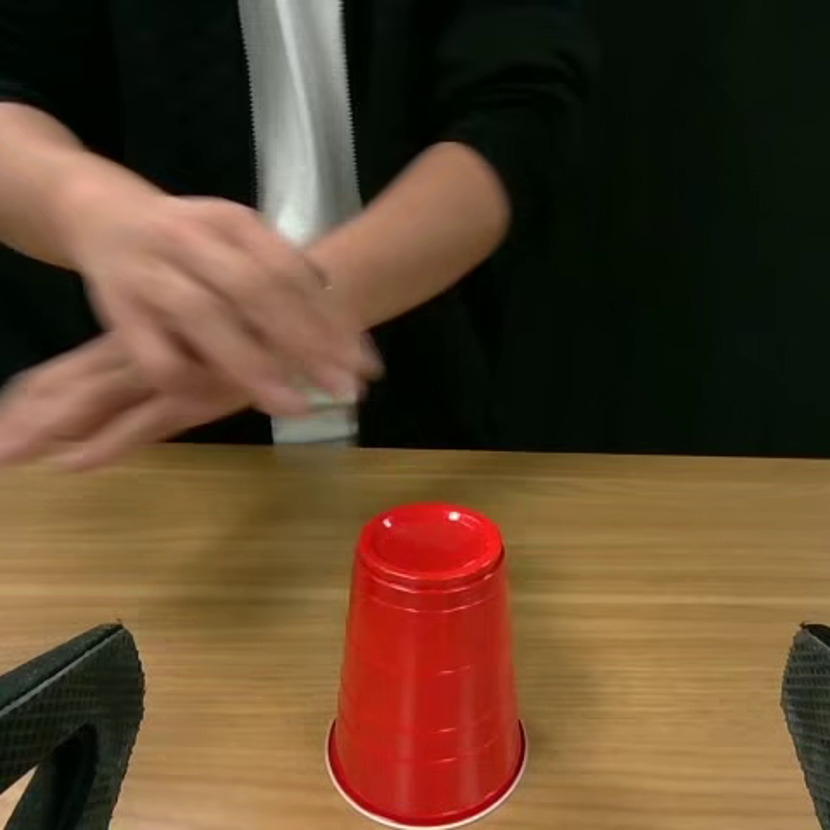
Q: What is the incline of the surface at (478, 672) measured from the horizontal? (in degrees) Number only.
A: 82
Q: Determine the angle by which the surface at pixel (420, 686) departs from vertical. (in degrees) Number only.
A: 7
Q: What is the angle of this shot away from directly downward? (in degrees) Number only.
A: 69
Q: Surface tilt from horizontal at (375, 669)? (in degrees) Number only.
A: 83
